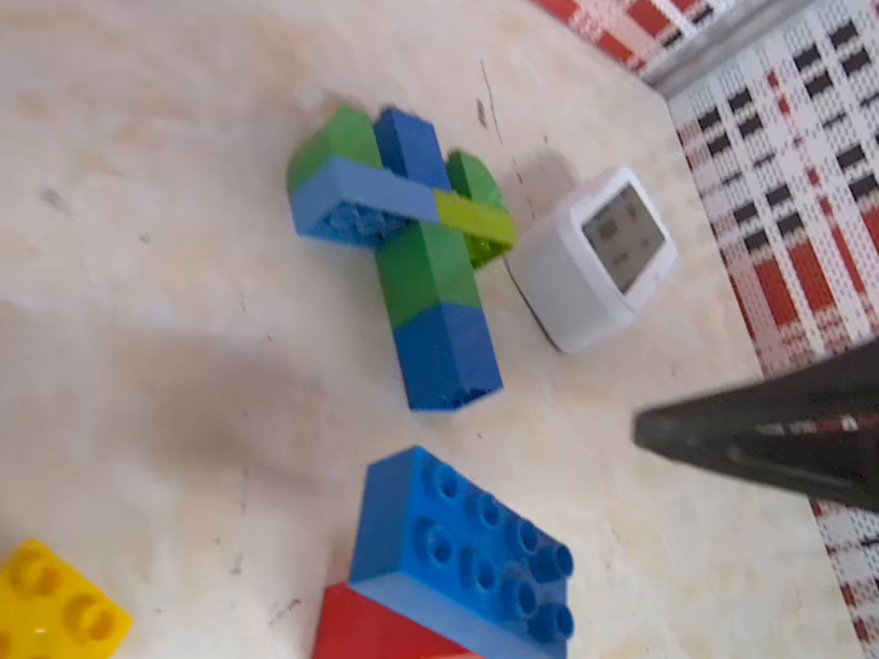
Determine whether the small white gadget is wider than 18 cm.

No

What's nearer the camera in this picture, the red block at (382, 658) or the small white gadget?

The red block, it seems.

